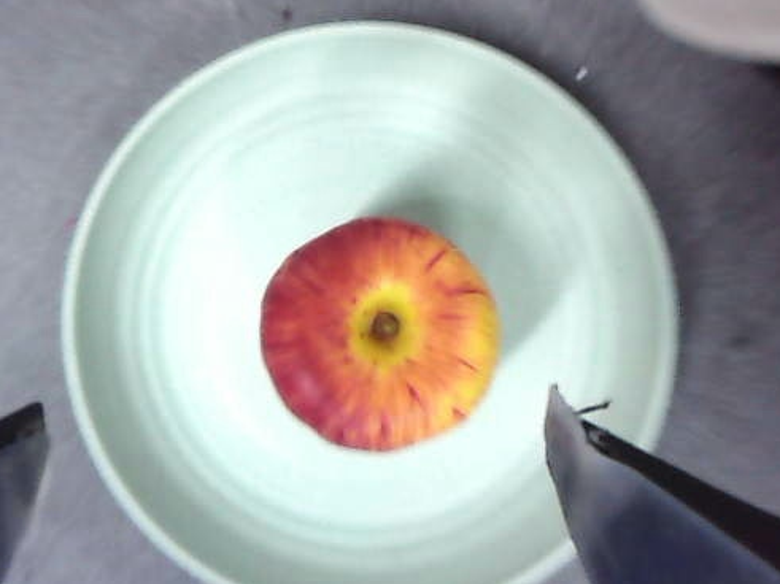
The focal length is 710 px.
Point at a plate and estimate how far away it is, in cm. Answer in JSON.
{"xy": [196, 210], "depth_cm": 25.7}
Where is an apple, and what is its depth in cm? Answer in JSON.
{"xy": [382, 332], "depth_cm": 19.3}
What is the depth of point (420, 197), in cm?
25.6
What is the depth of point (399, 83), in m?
0.24
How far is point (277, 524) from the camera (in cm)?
26.2
